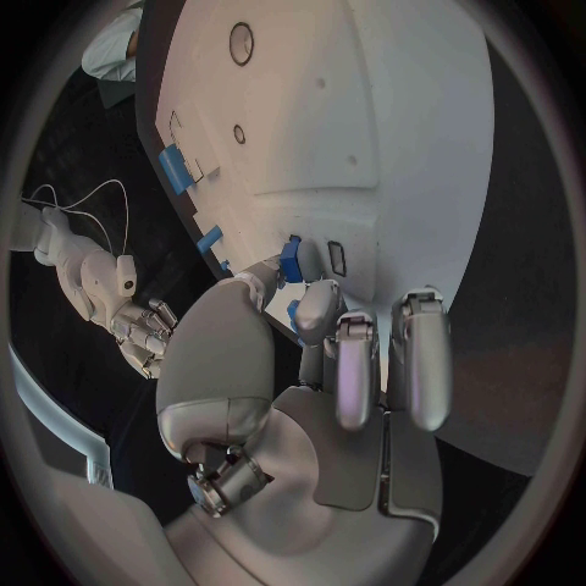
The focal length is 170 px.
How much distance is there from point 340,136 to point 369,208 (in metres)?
0.03

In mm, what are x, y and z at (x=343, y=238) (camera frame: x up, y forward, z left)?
(30, 103, -32)

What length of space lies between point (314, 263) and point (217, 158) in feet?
0.43

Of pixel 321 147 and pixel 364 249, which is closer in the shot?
pixel 321 147

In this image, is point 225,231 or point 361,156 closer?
point 361,156

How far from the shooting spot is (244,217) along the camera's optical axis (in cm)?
17.4

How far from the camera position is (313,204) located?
4.06 inches

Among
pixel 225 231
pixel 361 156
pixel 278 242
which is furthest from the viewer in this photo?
pixel 225 231

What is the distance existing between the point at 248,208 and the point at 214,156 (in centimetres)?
5.8

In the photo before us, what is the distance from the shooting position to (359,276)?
113mm

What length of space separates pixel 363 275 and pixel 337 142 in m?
0.07

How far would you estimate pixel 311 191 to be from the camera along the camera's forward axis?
98mm

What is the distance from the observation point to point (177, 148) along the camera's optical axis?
0.492 feet

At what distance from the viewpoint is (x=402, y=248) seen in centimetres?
8.1

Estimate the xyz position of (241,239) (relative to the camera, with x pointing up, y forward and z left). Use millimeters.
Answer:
(61, 215, 73)

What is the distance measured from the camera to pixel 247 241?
205 mm

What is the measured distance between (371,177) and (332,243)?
1.90 inches

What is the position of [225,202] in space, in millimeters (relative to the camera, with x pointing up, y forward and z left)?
(91, 180, 85)

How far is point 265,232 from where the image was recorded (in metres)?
0.16

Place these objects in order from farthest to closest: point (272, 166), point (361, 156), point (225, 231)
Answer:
1. point (225, 231)
2. point (272, 166)
3. point (361, 156)

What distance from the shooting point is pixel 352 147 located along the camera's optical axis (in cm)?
6.3

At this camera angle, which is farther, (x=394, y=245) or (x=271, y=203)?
(x=271, y=203)
